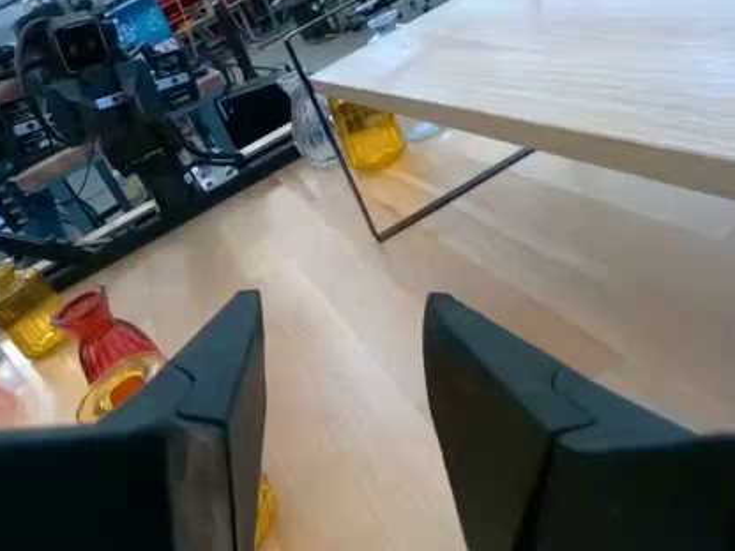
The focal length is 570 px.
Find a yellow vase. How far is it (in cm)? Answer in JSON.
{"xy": [373, 143], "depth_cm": 58.7}
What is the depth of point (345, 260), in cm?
45.7
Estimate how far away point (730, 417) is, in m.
0.221
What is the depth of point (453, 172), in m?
0.500
